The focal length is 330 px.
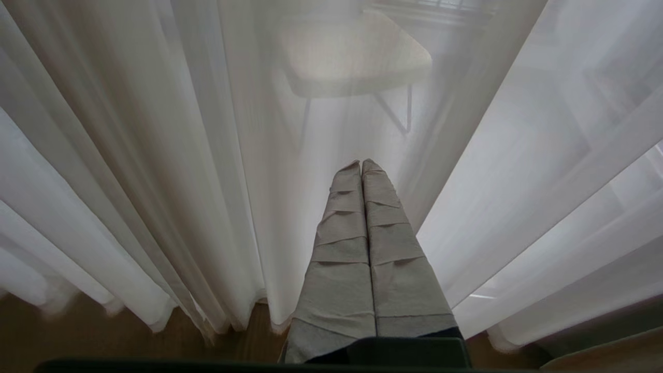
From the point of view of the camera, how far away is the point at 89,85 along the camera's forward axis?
30.8 cm

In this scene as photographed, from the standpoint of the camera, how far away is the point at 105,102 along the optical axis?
32.5 centimetres
